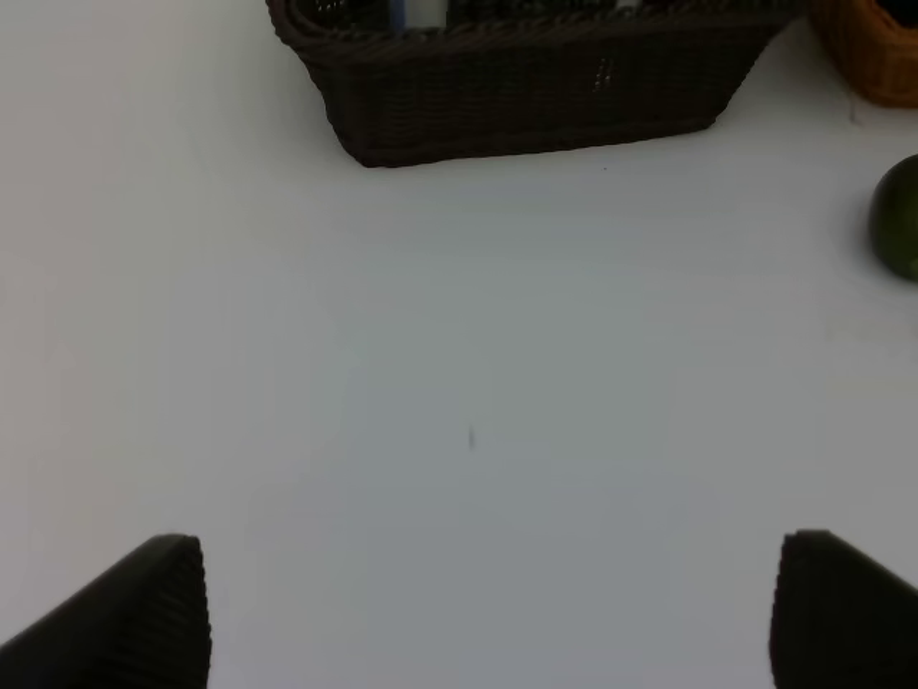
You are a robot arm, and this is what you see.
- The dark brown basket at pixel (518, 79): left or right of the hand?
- Hmm, right.
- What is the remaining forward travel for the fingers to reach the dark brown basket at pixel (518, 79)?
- I'd say 15.8 in.
